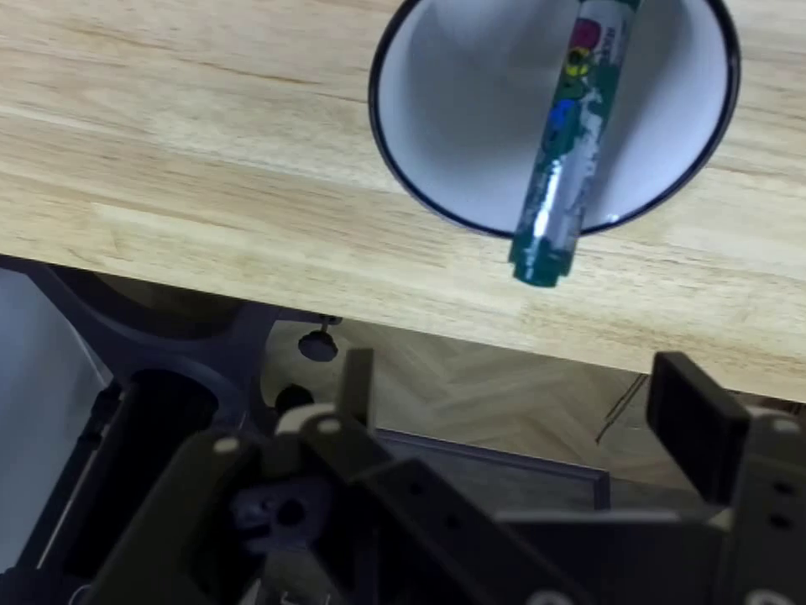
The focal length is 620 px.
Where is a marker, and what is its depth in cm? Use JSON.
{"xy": [565, 165], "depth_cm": 17.9}
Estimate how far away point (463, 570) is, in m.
0.07
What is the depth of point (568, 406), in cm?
179.7
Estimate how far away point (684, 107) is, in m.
0.17
